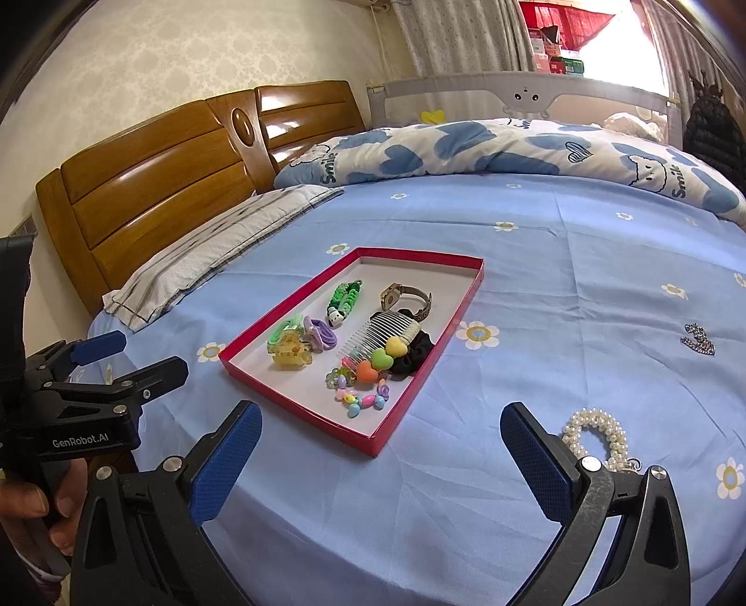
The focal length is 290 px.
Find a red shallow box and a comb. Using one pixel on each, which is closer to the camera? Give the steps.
Red shallow box: at (452, 278), depth ≈ 38.2 cm
Comb: at (384, 325), depth ≈ 28.1 cm
Comparison: 28.1 < 38.2
Closer to the camera: comb
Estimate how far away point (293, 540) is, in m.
0.146
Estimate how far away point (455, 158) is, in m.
0.808
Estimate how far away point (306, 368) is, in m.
0.291
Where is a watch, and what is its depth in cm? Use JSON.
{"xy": [395, 291], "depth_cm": 35.3}
